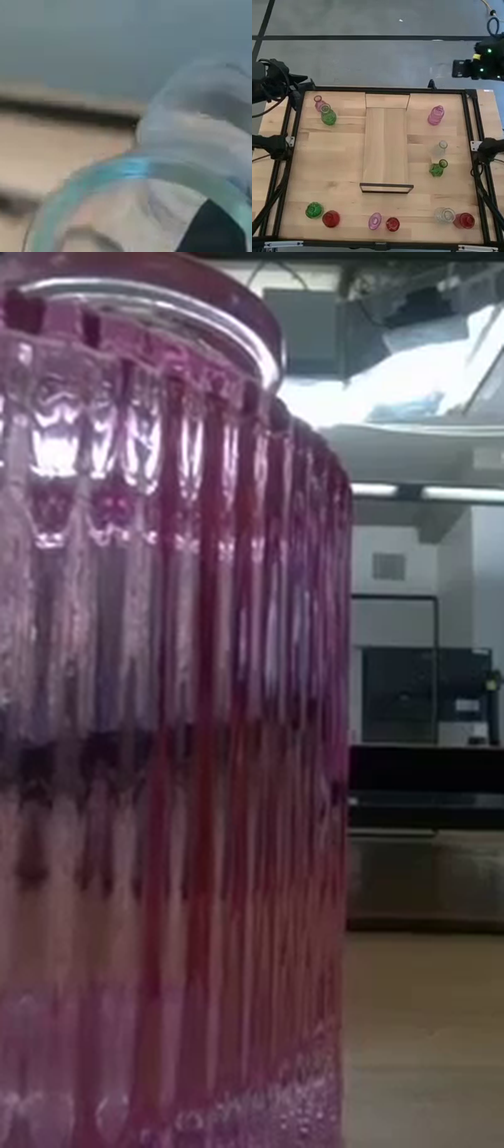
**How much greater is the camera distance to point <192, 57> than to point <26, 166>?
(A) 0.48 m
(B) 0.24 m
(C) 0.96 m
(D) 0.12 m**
C

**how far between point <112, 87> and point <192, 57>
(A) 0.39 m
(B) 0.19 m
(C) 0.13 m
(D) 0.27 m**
D

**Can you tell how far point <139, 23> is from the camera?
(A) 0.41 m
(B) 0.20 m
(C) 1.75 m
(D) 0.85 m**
C

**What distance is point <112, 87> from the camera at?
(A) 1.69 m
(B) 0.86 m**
A

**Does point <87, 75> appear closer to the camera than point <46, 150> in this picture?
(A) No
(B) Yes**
A

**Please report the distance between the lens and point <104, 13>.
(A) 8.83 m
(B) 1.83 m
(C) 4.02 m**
B

